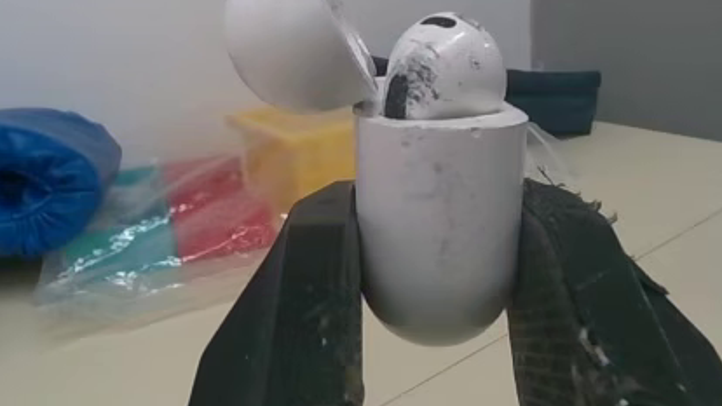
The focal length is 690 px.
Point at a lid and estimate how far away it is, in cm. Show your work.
Position in the image: (293, 47)
Edge pixels: (235, 68), (340, 12)
Size in pixels = sqrt((340 - 235)^2 + (68 - 12)^2) = 119 px
True size ≈ 1.4 cm
Distance = focal length * true size / size in pixels = 690 * 1.4 / 119 = 8.1 cm
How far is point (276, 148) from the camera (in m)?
0.538
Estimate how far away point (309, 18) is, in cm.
7.9
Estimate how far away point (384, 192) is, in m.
0.080
